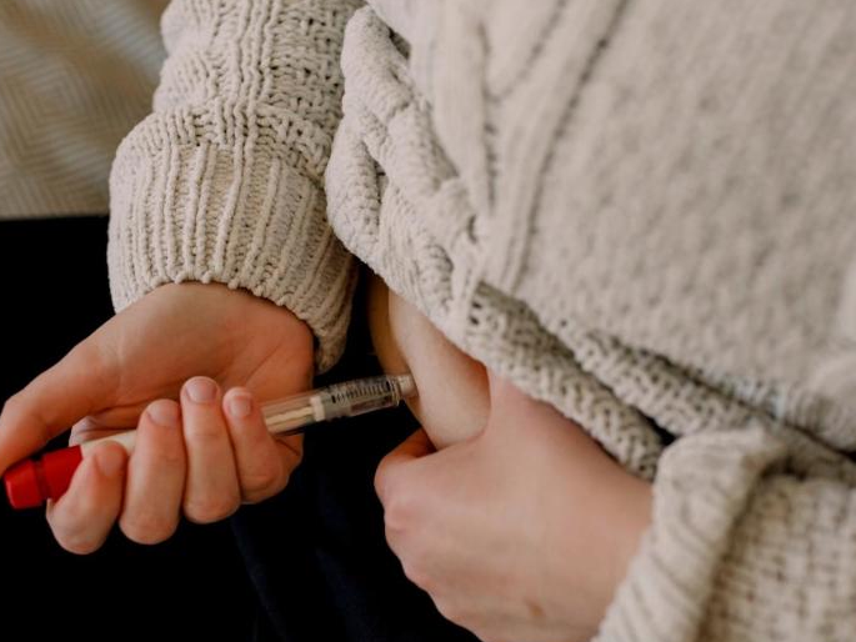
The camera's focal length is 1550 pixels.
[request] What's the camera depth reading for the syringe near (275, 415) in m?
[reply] 0.51
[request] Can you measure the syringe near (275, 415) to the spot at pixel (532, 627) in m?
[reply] 0.11
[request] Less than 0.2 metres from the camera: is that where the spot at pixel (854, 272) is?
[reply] No.
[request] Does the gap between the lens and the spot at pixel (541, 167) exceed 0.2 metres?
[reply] Yes.
